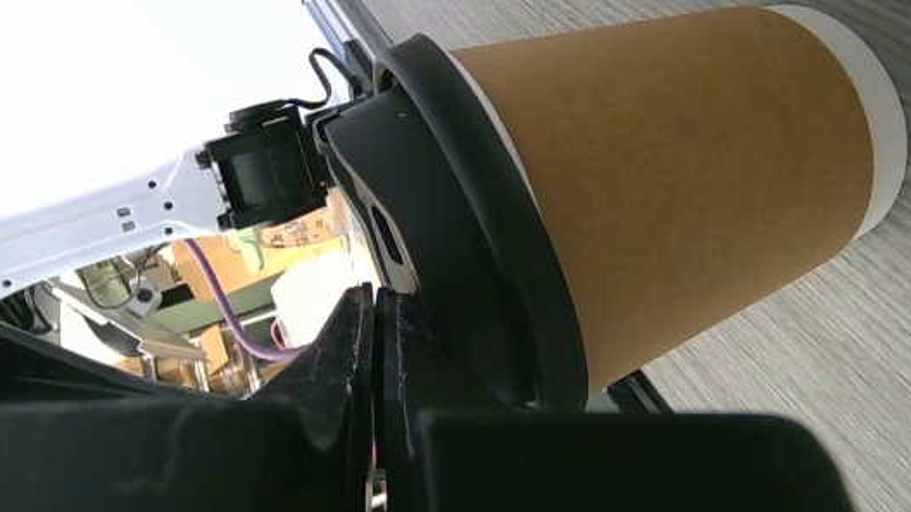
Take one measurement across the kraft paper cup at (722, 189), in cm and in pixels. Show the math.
Actual size ≈ 6.0 cm
Opposite edges: (652, 20), (766, 294)
Size in the image = √((766 - 652)² + (294 - 20)²) = 297 px
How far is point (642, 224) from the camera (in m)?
0.113
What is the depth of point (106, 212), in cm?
46.2
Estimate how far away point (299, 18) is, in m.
0.802
